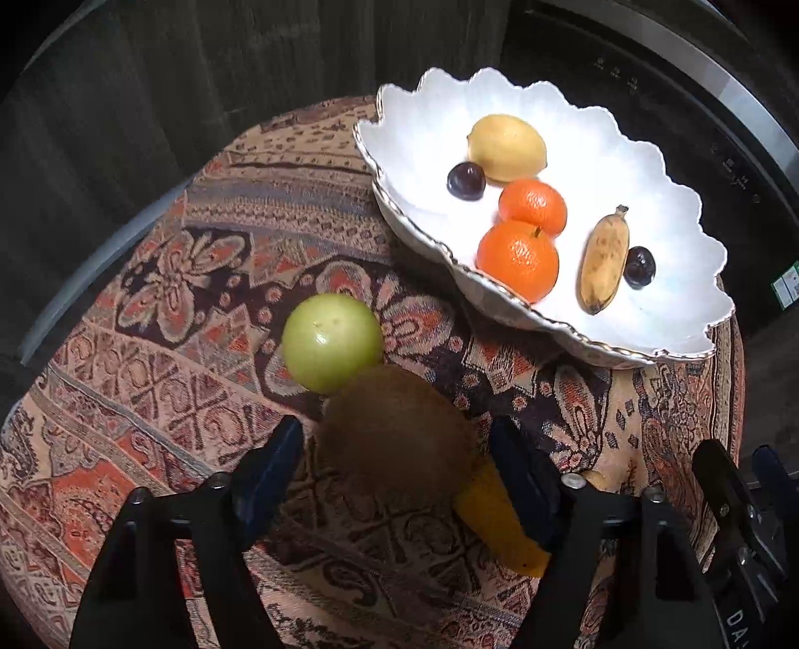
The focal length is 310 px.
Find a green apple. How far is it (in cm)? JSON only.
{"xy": [332, 342], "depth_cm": 12.4}
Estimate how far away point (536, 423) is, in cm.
14.6
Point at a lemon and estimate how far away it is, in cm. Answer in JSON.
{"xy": [507, 148], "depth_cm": 17.3}
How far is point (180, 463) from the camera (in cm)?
13.0
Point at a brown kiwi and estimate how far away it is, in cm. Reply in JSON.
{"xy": [397, 445], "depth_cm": 10.0}
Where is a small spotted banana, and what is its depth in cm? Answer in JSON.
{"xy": [604, 260], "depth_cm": 15.4}
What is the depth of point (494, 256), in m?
0.15
